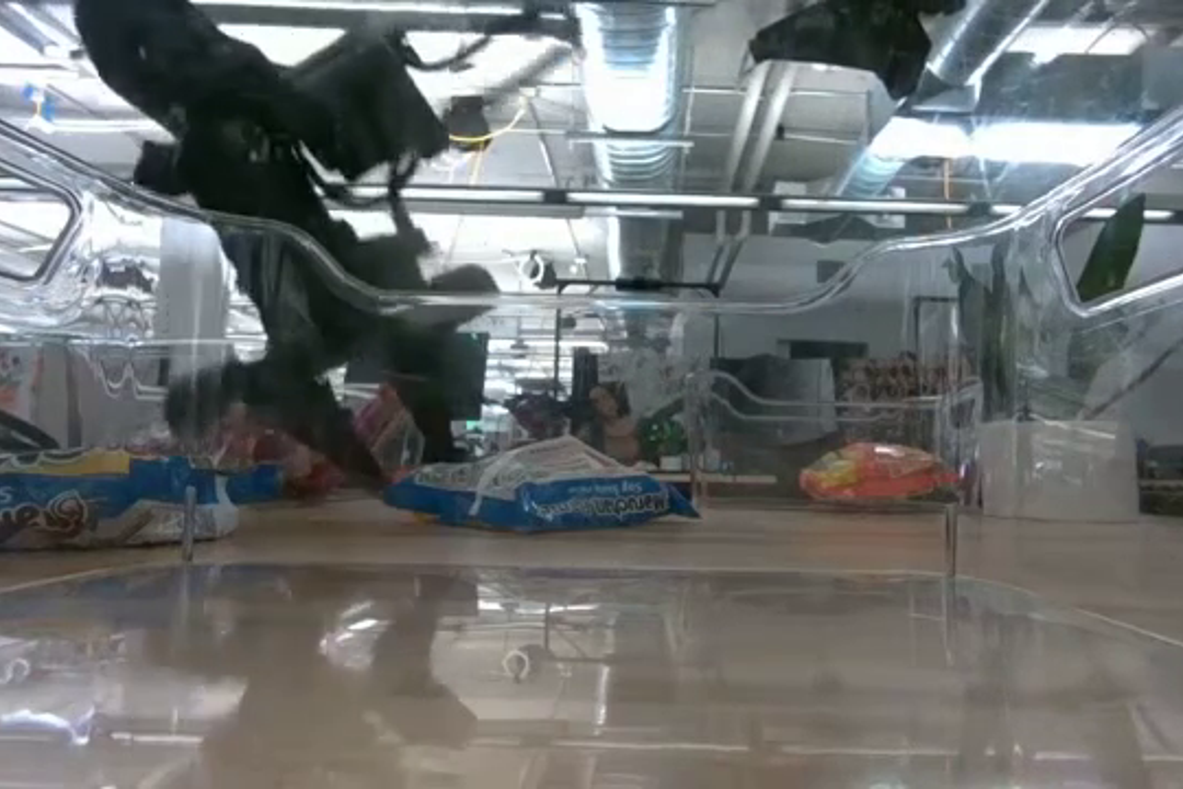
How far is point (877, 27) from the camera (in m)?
0.39
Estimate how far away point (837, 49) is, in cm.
38.3
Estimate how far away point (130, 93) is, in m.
0.37
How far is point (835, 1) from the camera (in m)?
0.39
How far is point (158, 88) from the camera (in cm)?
36.9
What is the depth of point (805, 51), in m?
0.38
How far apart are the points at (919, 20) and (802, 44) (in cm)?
7.3
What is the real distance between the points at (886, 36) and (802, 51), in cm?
5.1
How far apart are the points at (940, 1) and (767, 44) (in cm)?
8.8
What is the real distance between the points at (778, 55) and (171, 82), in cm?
31.9
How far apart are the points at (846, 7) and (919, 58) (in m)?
0.05
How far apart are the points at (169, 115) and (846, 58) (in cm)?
36.6
